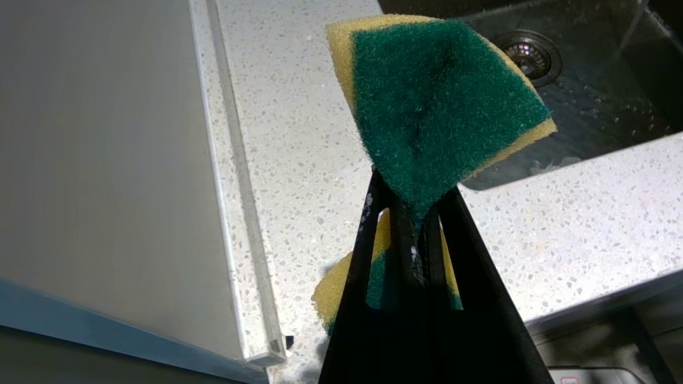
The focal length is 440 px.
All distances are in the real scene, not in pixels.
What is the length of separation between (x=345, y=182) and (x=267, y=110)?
0.088m

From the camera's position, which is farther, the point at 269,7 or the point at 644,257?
the point at 269,7

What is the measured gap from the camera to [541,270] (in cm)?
28.1

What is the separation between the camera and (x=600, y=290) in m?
0.273

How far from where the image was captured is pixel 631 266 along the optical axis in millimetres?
278

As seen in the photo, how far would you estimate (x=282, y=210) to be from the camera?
1.016 feet

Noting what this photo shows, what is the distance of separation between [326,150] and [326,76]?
6.8 cm

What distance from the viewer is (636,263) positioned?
0.279m

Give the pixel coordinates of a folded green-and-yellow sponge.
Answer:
[434, 105]

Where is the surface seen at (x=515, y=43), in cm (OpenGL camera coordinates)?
(27.7, 23.7, -67.9)

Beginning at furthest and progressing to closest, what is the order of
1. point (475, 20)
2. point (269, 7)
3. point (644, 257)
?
point (475, 20)
point (269, 7)
point (644, 257)

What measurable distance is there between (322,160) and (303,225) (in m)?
0.051

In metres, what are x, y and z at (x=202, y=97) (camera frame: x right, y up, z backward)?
(-0.095, 0.066, -0.310)

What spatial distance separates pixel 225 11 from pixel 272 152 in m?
0.155

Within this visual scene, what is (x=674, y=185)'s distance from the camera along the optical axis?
0.987ft

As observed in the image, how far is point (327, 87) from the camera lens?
35.0 cm

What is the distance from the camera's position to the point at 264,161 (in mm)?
326
